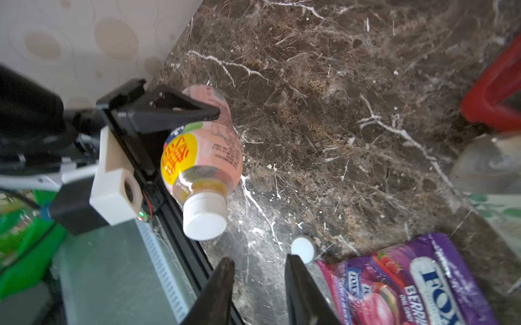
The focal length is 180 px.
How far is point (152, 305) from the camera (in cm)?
41.4
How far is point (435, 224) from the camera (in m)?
0.240
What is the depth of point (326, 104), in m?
0.331
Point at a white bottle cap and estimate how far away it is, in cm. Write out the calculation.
Position in the image: (205, 208)
Endpoints: (205, 191), (205, 240)
Size in pixels = 240 - 191 = 49 px
True size ≈ 3.4 cm
Distance = focal length * true size / size in pixels = 180 * 3.4 / 49 = 12.5 cm
